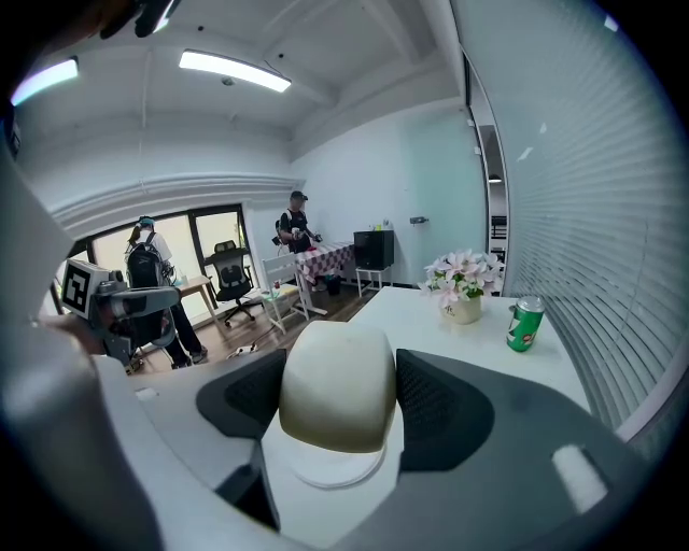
Input: Range to the bun? I need it in meters.
Output: 0.07 m
Input: Which is closer to the camera if you compare the surface at (427, 225) and the surface at (371, 320)?
Output: The surface at (371, 320)
